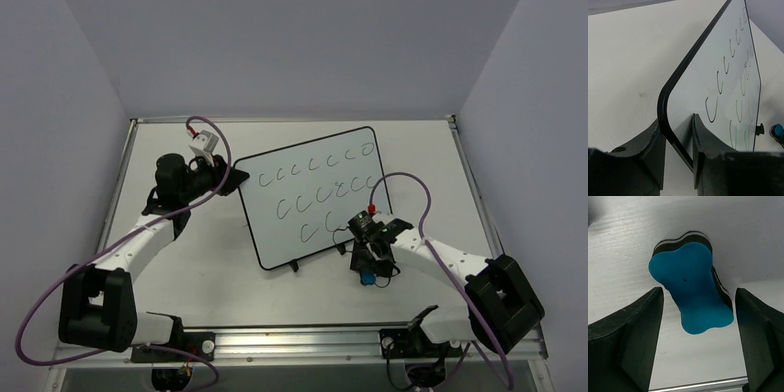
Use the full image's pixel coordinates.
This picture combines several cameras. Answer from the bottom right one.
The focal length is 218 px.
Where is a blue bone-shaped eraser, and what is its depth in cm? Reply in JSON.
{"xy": [691, 290], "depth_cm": 13.4}
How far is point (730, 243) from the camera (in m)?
0.143
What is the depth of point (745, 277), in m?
0.157
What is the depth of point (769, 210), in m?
0.131
